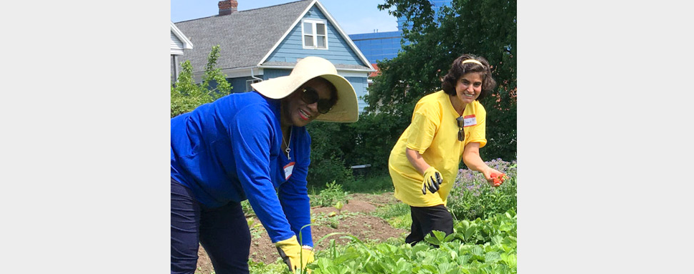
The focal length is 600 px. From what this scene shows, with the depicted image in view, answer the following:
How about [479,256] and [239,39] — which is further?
[239,39]

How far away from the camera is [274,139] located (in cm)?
232

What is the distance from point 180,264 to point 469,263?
1186 millimetres

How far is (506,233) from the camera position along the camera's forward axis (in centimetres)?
275

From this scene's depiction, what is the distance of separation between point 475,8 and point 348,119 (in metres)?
8.22

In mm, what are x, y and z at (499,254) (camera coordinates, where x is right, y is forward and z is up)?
(544, 2136, -420)

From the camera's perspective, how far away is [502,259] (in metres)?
2.05

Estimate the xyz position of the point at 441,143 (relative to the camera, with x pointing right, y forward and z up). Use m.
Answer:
(0.56, 3.53, -0.04)

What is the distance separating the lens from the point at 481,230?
2.95 meters

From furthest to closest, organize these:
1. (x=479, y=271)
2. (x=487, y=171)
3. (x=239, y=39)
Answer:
(x=239, y=39) > (x=487, y=171) > (x=479, y=271)

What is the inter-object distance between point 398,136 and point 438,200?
8.20 m

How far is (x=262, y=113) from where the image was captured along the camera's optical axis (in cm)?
222

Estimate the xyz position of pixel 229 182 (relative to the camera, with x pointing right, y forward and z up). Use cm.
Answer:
(-50, 252, -19)

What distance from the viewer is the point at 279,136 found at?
2342mm

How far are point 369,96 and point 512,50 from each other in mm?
5691

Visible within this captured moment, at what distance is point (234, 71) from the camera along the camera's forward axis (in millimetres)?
15827

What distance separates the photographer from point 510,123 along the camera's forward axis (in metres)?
8.43

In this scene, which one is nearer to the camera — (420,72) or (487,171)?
(487,171)

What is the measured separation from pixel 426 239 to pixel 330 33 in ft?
50.4

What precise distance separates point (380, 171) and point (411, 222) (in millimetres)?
5676

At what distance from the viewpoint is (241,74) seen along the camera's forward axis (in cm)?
1603

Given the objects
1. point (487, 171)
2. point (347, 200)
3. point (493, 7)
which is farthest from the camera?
point (493, 7)

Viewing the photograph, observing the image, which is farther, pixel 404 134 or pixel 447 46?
pixel 447 46
